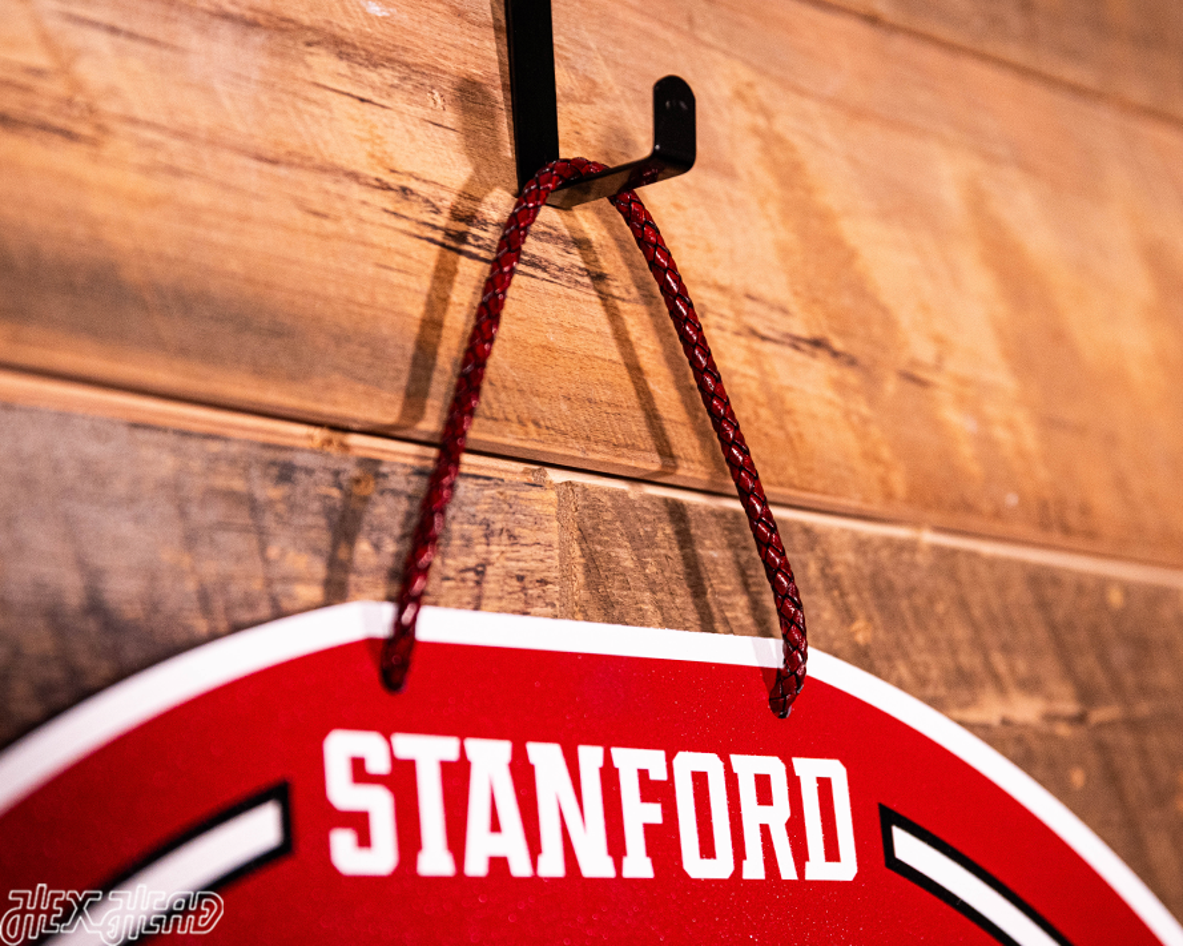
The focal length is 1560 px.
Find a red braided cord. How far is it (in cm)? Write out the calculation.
Position in the image: (705, 390)
Opposite edges: (514, 206), (781, 717)
Size in the image = sqrt((781 - 514)^2 + (717 - 206)^2) = 577 px
Actual size ≈ 11.5 cm
Depth = focal length * actual size / size in the image = 1560 * 11.5 / 577 = 31.1 cm
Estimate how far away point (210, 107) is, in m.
0.287
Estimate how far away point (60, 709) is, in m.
0.261
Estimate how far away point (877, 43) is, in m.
0.395
